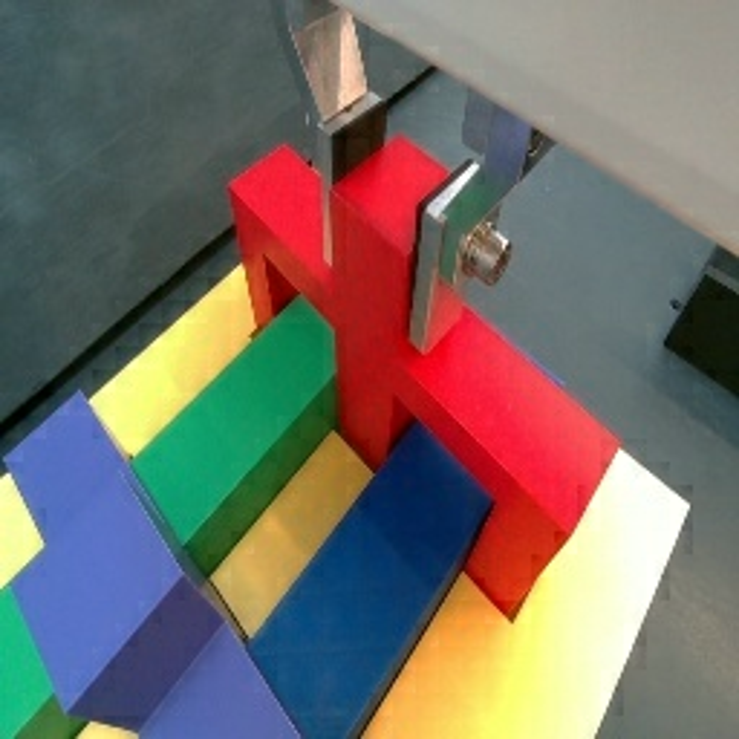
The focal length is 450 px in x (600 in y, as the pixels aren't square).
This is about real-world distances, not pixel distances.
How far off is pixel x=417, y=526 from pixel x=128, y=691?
0.09 m
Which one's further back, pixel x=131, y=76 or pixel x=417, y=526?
Pixel x=131, y=76
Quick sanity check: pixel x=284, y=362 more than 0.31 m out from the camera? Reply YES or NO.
NO
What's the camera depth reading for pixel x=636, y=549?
0.18 m
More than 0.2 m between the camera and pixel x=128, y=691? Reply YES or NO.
NO
